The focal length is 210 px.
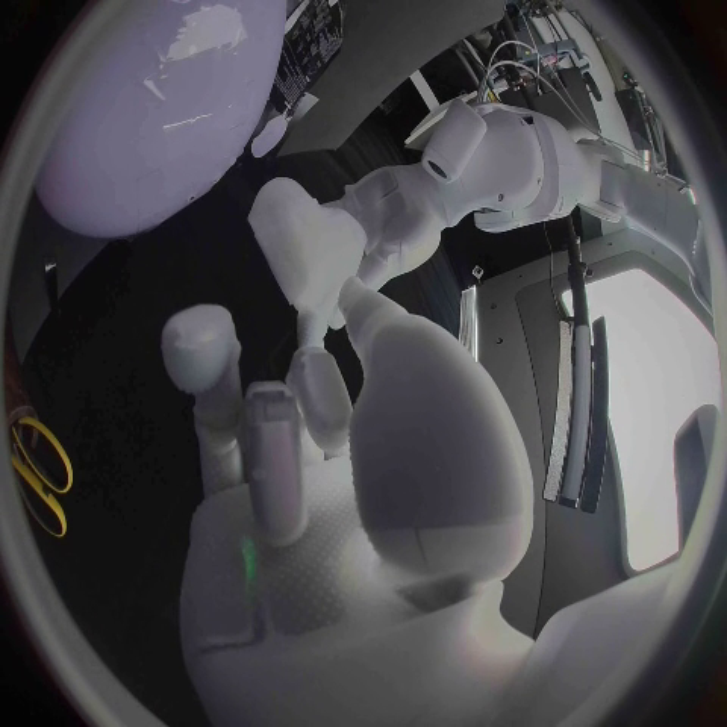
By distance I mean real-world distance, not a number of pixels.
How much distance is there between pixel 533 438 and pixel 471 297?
1.947 metres

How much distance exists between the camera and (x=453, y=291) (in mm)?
2517

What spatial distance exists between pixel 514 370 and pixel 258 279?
6.695 ft

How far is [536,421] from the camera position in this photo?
1.182m

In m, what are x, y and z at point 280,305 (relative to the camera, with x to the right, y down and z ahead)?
(-0.278, -0.166, 0.690)

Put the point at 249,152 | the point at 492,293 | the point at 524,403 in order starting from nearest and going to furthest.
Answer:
the point at 249,152, the point at 524,403, the point at 492,293

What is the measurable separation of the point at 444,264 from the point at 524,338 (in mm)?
1256

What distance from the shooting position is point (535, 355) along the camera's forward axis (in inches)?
58.40

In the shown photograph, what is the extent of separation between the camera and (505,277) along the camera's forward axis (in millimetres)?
2398

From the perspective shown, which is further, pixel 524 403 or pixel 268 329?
pixel 524 403

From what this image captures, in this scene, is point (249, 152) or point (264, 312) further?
point (264, 312)

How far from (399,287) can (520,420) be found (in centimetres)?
127.0

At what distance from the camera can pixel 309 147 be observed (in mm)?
408

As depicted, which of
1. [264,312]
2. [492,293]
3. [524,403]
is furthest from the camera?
[492,293]

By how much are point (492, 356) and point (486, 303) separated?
0.841 meters

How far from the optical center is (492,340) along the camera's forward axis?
1936mm

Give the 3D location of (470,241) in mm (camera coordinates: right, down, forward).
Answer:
(1600, -1389, 2462)

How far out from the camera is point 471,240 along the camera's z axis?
244.2 cm

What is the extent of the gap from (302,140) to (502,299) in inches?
107.00

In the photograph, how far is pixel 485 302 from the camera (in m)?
2.376

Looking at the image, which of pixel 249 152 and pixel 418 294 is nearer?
pixel 249 152

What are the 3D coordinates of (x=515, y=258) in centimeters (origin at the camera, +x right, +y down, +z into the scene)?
(228.1, -121.4, 228.6)

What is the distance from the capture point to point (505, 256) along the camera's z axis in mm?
2349
